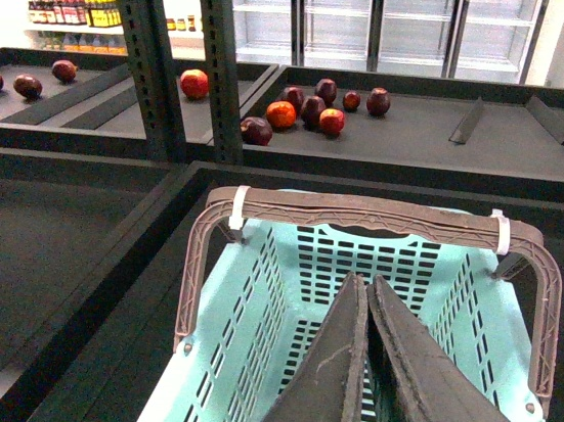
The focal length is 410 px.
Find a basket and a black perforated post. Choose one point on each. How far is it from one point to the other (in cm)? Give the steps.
Basket: at (237, 355), depth ~ 6.3 cm
Black perforated post: at (219, 33), depth ~ 71.7 cm
Gap across the image ~ 36.3 cm
Depth gap = 71.7 - 6.3 = 65.4 cm
Total distance = sqrt(gap across the image**2 + depth gap**2) = sqrt(36.3**2 + 65.4**2) = 74.8 cm
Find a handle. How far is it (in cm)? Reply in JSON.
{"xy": [299, 208], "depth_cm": 31.7}
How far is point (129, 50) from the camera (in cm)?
76.7
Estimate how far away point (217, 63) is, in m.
0.75
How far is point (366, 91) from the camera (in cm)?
153.5
